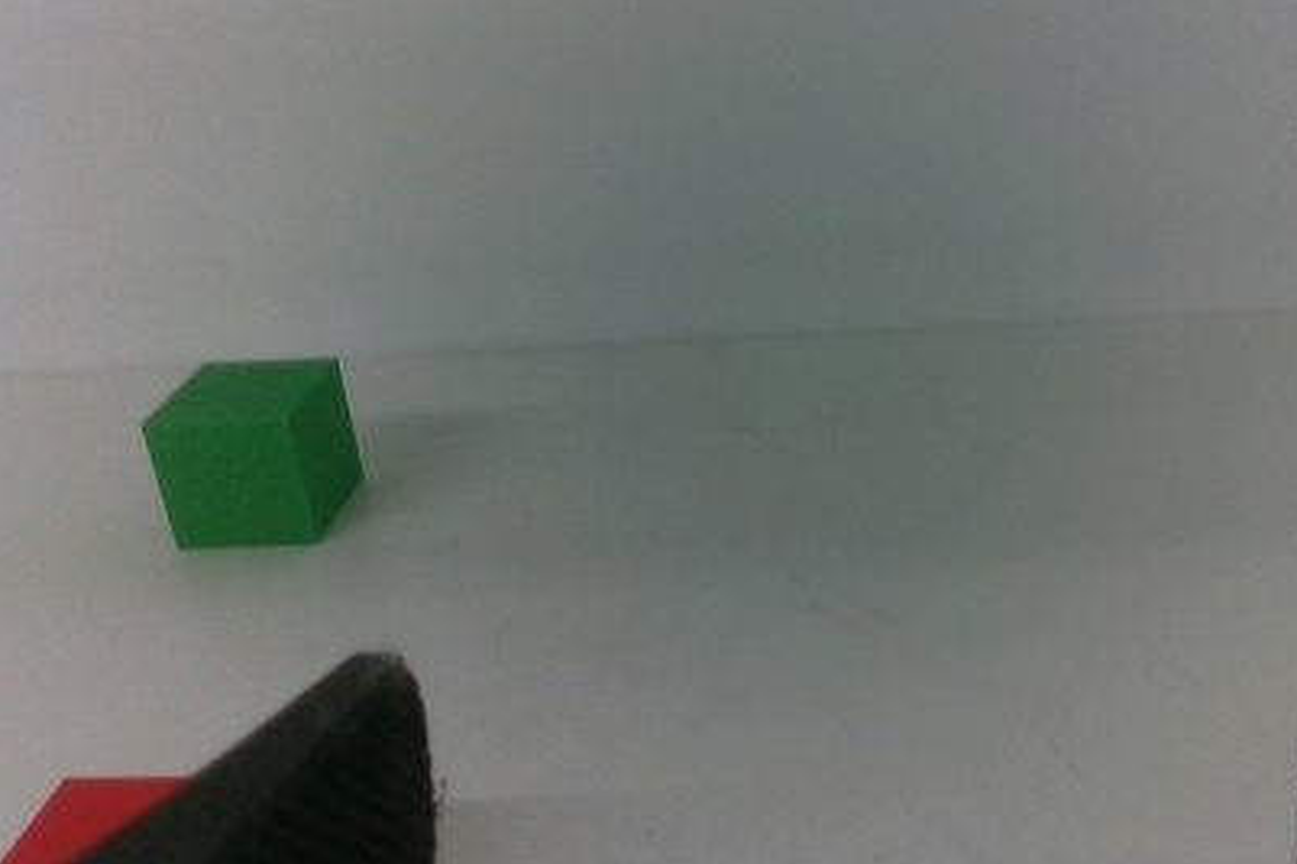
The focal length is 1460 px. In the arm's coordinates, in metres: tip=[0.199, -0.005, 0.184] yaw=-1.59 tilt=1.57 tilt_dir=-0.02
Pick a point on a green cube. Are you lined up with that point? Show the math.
Green cube: at (250, 454)
Spot straight below the gripper: below the picture
Error right in the picture ≈ -0.207 m
Error up in the picture ≈ 0.362 m
Picture right, in the arm's axes = (cos(yaw), sin(yaw)) = (cos(-1.59), sin(-1.59)) = (-0.019, -1.000)
Picture up, in the arm's axes = (-sin(yaw), cos(yaw)) = (1.000, -0.019)
Move = error right * picture right + error up * picture up = -0.207 * (-0.019, -1.000) + 0.362 * (1.000, -0.019) = (0.366, 0.200) m
Goal = tip + move = (0.199, -0.005) + (0.366, 0.200) = (0.565, 0.195) m
Distance to move = sqrt(0.366^2 + 0.200^2) = 0.417 m
Lined up (within 0.02 m)? 0.417 >= 0.02, so no
